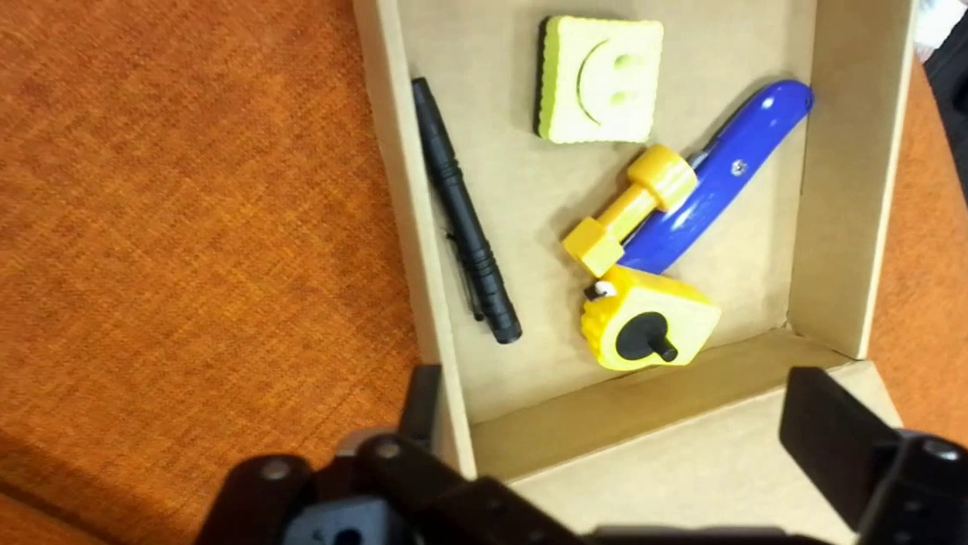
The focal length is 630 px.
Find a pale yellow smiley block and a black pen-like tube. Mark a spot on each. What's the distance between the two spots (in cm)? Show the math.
Pale yellow smiley block: at (600, 78), depth: about 27.3 cm
Black pen-like tube: at (465, 214), depth: about 28.4 cm
Difference in the image plane: about 8.2 cm
Depth difference = 28.4 - 27.3 = 1.1 cm
Straight-line distance = sqrt(difference in the image plane^2 + depth difference^2) = sqrt(8.2^2 + 1.1^2) = 8.3 cm
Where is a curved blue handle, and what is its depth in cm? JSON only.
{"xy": [715, 185], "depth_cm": 32.2}
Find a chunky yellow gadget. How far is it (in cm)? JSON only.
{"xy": [659, 314], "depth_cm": 31.4}
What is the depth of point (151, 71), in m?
0.24
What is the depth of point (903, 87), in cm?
30.3
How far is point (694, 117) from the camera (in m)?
0.32
